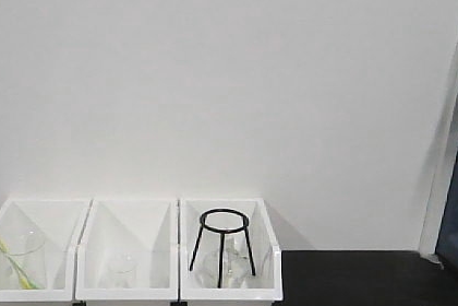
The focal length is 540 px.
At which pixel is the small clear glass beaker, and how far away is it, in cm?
(122, 266), 97.2 cm
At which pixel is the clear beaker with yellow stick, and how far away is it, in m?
(26, 259), 0.989 m
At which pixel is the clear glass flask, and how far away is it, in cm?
(236, 275), 91.0 cm
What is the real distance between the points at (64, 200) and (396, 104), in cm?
61.1
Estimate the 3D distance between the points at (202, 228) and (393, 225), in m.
0.366
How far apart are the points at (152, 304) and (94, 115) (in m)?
0.339
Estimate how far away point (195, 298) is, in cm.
81.1
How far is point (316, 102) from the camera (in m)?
0.919
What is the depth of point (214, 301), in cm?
81.5
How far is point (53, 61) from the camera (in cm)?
89.0
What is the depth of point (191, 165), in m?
0.966
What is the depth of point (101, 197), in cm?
98.5
